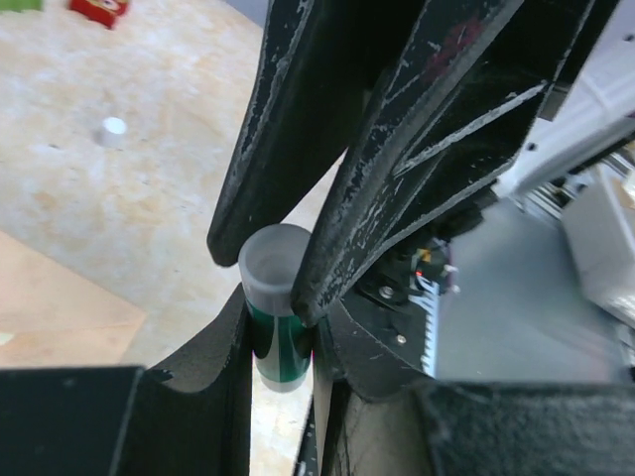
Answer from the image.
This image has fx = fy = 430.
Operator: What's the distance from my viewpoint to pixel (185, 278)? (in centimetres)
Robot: 36.8
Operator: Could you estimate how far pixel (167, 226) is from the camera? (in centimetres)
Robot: 38.3
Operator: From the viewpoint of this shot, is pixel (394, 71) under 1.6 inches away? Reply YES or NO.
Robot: NO
